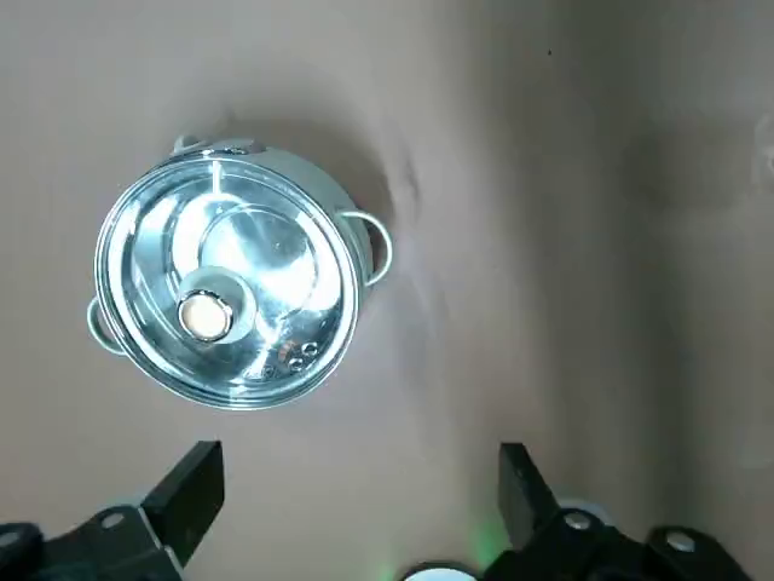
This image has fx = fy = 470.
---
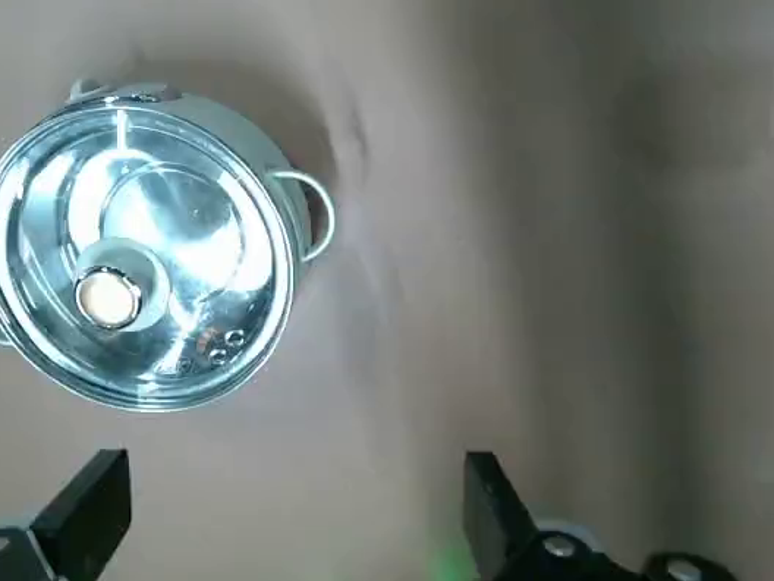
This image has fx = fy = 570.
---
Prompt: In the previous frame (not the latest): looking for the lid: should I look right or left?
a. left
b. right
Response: a.

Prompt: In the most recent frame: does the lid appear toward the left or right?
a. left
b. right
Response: a.

